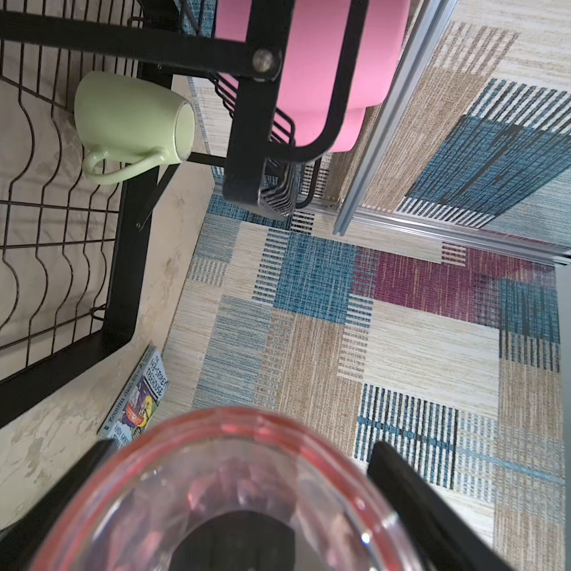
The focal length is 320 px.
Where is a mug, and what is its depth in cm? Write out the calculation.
Location: (134, 120)
Endpoints: (77, 131), (194, 112)
Span in pixels = √((194 - 77)² + (131 - 112)²) = 119 px
Real span ≈ 12.0 cm
Distance = focal length × real span / span in pixels = 320 × 12.0 / 119 = 32.3 cm
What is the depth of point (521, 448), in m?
0.712
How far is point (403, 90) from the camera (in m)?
0.468
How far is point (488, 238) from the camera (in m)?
0.832
